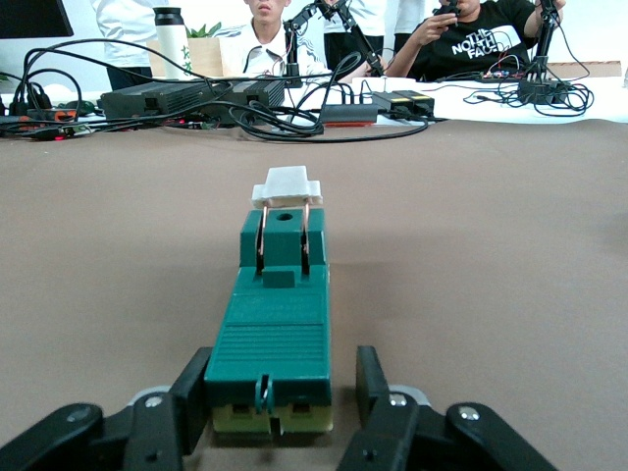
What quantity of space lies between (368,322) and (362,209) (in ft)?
0.47

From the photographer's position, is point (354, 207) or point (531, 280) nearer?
point (531, 280)

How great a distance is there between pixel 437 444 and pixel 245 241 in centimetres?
11.8

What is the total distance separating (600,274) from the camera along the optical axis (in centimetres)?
22.4

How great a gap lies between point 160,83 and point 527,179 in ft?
2.32

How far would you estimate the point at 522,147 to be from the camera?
1.545ft

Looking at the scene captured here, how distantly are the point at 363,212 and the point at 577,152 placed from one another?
1.025ft

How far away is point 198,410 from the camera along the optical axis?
0.13m

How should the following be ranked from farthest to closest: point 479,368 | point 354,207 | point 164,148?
point 164,148 → point 354,207 → point 479,368

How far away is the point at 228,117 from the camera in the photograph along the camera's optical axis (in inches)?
24.47

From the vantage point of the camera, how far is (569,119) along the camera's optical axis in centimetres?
60.9

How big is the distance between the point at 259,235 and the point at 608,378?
0.17 metres

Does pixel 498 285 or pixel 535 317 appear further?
pixel 498 285

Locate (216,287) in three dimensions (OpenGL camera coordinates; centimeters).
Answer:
(-5.9, -2.9, -22.5)

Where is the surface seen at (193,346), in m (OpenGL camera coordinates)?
(-0.059, -0.052, -0.182)

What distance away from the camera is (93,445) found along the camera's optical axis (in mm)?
101

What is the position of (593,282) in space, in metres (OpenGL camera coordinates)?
(0.160, -0.024, -0.218)

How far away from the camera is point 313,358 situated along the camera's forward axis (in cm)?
13.4

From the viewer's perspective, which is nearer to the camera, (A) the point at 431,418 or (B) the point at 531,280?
(A) the point at 431,418

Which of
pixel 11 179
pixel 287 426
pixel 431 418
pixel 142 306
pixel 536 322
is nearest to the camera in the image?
pixel 431 418

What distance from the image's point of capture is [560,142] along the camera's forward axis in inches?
19.06

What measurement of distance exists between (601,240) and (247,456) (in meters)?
0.26

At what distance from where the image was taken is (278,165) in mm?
435
